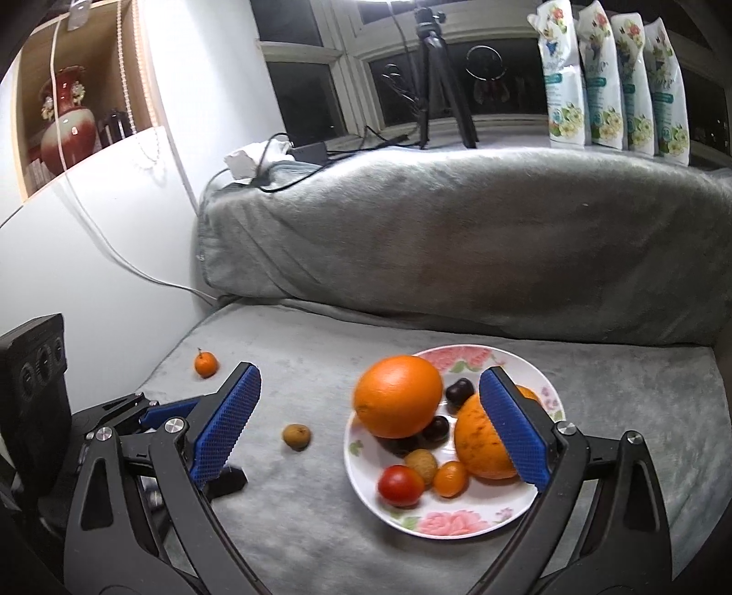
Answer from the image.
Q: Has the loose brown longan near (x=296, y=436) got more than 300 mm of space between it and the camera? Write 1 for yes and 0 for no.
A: 0
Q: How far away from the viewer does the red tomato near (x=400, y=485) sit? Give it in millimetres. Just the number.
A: 153
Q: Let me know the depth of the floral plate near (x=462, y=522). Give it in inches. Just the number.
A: 5.2
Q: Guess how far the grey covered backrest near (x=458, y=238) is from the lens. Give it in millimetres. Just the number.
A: 245
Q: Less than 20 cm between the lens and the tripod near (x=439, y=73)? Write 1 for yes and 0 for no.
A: 0
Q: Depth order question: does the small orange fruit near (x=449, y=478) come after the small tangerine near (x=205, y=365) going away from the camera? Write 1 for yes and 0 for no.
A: 0
